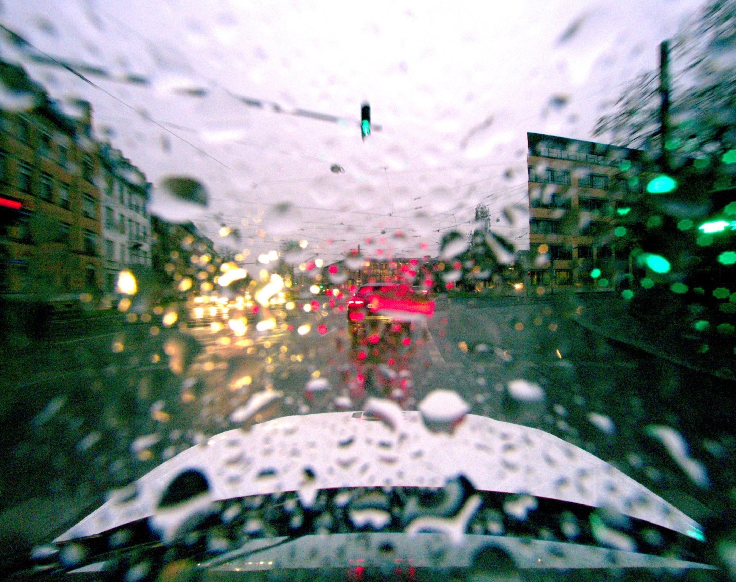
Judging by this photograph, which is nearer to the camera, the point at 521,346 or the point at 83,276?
the point at 521,346

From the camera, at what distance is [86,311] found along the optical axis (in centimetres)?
2584

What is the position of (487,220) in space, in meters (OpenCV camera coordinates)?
(19.92, -11.56, 54.21)

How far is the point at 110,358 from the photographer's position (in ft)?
23.3

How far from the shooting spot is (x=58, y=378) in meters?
5.65

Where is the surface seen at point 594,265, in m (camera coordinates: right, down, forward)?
(33.10, -3.64, 47.28)

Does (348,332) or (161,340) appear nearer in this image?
(348,332)

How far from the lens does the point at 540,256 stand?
4454cm

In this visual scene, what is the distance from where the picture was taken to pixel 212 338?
9.38 m

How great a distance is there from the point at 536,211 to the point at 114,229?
5186 centimetres

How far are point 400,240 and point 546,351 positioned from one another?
435cm

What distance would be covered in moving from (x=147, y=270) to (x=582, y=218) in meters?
63.0

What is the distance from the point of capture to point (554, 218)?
45115 mm

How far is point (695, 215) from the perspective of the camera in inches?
256

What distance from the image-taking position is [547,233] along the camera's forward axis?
44621mm

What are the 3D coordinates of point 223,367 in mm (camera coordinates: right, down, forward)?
(-2733, 1432, 6335)

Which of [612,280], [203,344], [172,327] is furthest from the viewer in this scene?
[612,280]

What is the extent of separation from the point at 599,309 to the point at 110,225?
1802 inches

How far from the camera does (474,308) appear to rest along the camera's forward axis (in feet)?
62.1

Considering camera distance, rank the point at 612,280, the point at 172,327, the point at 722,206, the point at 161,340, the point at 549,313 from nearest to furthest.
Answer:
the point at 722,206 < the point at 161,340 < the point at 172,327 < the point at 549,313 < the point at 612,280

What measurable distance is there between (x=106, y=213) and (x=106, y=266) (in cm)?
569

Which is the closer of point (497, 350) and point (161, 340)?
point (497, 350)

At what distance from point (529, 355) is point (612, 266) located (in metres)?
53.4
